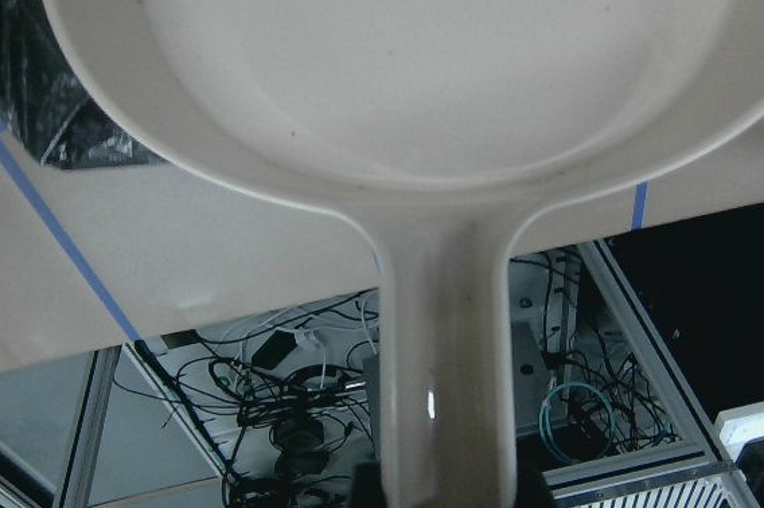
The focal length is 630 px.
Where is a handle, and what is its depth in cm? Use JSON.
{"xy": [448, 450], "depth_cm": 13.0}
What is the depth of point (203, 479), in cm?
193.7
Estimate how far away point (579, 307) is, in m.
1.652
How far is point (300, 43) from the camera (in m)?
0.191
